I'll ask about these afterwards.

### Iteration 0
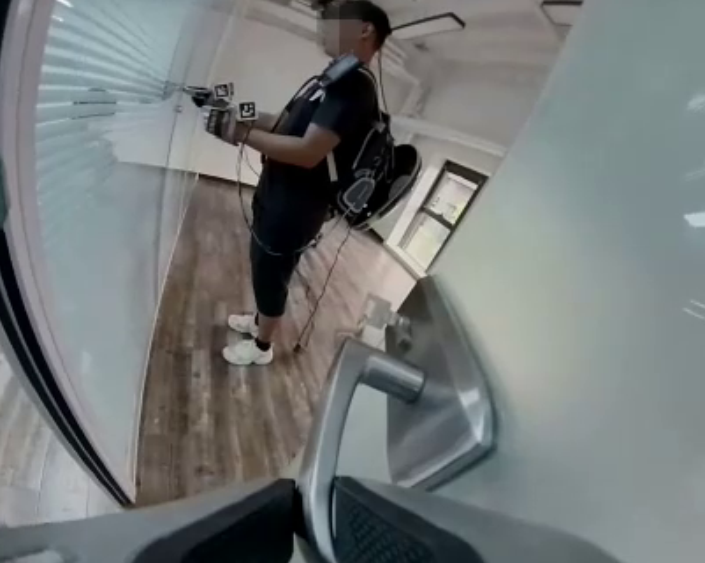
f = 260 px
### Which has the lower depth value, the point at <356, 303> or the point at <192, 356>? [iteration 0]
the point at <192, 356>

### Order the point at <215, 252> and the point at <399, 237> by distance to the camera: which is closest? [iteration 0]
the point at <215, 252>


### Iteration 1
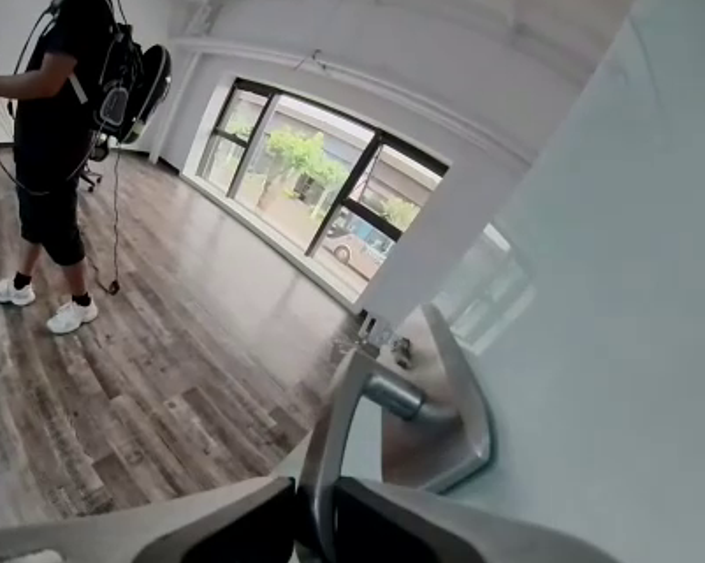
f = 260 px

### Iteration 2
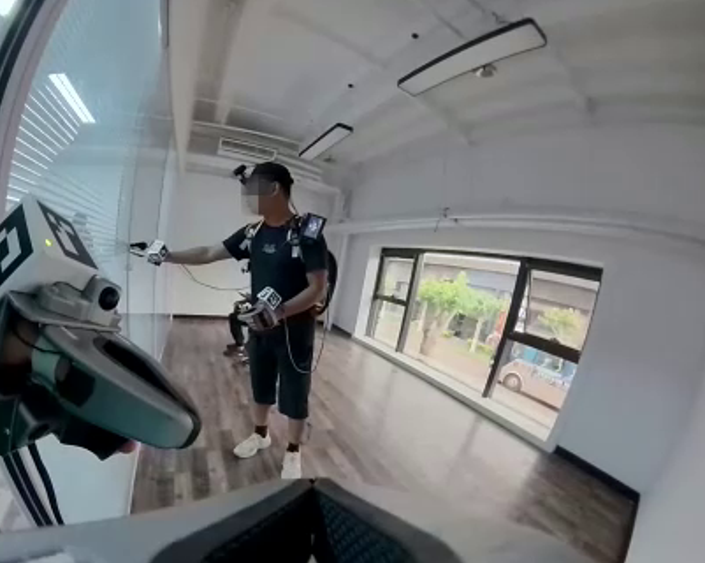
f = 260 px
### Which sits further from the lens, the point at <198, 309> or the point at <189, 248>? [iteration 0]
the point at <189, 248>

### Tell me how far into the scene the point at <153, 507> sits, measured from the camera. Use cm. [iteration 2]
72 centimetres

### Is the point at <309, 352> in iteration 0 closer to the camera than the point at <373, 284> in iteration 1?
yes

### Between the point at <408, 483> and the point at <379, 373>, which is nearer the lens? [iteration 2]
the point at <408, 483>

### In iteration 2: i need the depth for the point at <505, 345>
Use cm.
283 centimetres

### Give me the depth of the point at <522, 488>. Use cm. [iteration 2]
141 centimetres

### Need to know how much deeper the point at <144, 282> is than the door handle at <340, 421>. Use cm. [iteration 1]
135 centimetres

